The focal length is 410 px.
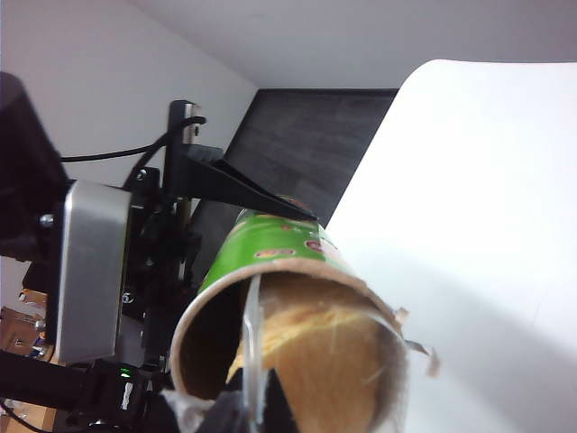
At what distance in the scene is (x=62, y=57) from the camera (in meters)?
2.274

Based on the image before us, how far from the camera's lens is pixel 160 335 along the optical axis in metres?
0.256

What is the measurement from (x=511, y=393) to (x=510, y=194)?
17.9cm

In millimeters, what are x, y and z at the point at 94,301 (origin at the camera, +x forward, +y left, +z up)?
(173, 84, -36)

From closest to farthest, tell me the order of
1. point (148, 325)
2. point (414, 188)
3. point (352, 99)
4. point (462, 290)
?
point (148, 325)
point (462, 290)
point (414, 188)
point (352, 99)

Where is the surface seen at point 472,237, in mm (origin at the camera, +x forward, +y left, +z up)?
(408, -178, -22)

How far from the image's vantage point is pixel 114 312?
0.579ft

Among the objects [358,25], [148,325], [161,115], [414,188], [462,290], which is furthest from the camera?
[161,115]

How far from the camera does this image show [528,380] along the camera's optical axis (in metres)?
0.312

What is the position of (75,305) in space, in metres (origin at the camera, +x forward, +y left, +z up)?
(0.170, 0.090, -0.037)

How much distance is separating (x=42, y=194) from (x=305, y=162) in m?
1.946

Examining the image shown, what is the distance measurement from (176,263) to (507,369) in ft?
0.886

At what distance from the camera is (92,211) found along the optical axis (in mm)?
171

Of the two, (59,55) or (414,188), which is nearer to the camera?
(414,188)

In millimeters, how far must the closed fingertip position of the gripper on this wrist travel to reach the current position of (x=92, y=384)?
478

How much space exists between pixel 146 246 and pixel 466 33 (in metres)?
1.105

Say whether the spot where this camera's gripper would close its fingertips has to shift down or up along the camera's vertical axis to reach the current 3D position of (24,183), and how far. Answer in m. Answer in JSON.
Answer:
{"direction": "up", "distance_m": 0.055}

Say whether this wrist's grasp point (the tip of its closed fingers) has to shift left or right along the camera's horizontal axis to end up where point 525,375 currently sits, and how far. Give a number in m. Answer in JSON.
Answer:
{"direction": "right", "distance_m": 0.186}

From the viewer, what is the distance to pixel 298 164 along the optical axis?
222.5cm

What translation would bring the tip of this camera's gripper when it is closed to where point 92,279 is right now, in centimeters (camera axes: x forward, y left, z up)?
(7.6, 7.5, 1.1)

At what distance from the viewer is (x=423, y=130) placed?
0.543m

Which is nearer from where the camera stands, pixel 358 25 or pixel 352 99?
pixel 358 25

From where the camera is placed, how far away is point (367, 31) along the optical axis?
1.293m

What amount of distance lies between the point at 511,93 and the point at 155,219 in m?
0.396

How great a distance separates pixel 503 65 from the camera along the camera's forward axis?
1.545ft

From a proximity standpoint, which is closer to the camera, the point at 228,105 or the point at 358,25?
the point at 358,25

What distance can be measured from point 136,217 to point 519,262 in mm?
313
